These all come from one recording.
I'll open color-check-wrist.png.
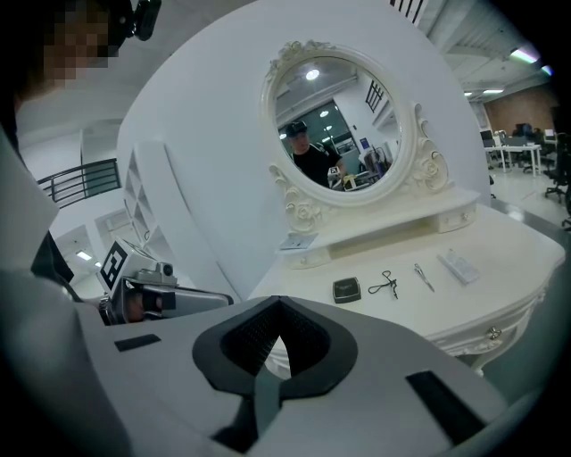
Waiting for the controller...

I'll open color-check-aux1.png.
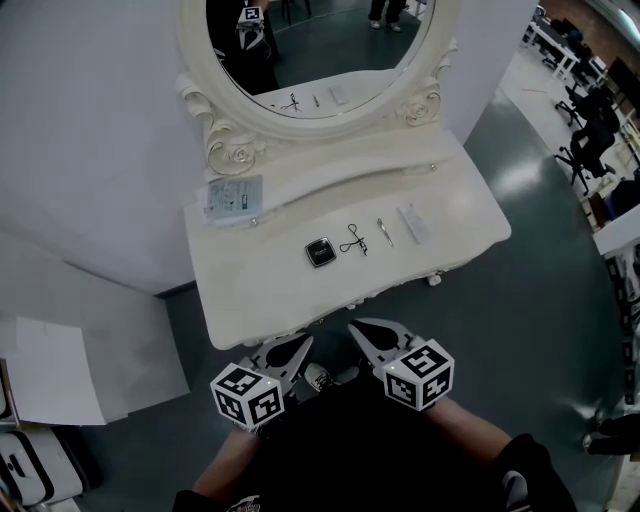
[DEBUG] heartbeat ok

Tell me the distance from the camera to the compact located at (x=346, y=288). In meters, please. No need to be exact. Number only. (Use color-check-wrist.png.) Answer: 0.30
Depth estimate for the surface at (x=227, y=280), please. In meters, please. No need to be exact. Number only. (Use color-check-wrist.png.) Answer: 0.99
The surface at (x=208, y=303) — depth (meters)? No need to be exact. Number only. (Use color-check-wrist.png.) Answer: 0.12
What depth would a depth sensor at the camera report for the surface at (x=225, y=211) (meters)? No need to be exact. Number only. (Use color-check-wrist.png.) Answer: 0.76
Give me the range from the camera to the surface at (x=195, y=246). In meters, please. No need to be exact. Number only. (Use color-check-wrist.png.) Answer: 0.84
